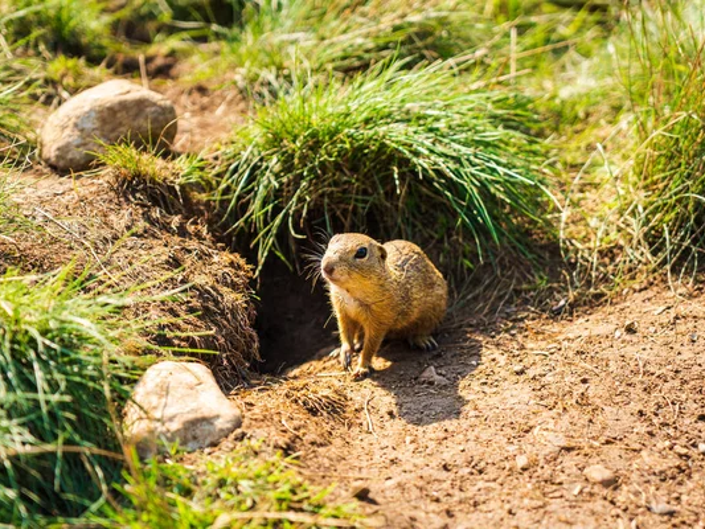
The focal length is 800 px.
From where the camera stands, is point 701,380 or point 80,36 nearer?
point 701,380

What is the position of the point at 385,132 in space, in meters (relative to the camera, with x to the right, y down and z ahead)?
(0.21, -0.82, 4.99)

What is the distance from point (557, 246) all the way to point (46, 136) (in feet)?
11.1

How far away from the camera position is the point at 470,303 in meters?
5.21

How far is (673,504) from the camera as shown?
10.8 ft

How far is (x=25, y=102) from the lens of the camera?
553cm

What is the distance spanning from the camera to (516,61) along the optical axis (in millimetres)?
6546

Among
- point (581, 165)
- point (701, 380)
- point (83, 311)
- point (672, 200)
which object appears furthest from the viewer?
point (581, 165)

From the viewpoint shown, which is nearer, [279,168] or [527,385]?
[527,385]

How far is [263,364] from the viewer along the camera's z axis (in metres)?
5.10

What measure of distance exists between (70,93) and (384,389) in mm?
3343

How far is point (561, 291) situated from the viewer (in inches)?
197

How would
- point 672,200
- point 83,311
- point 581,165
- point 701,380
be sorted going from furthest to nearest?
point 581,165
point 672,200
point 701,380
point 83,311

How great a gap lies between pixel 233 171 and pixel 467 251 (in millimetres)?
1641

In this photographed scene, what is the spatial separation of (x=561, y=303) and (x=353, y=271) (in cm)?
143

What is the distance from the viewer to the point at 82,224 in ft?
14.2

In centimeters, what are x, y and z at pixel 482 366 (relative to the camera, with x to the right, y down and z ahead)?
(72, 57, 441)

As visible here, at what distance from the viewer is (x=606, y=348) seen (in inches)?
171

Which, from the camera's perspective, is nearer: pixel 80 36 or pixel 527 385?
pixel 527 385

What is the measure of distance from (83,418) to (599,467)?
7.11ft

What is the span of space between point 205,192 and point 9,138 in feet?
4.21

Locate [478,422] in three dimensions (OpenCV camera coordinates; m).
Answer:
(0.61, 0.76, 3.85)

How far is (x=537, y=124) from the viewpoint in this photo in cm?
577
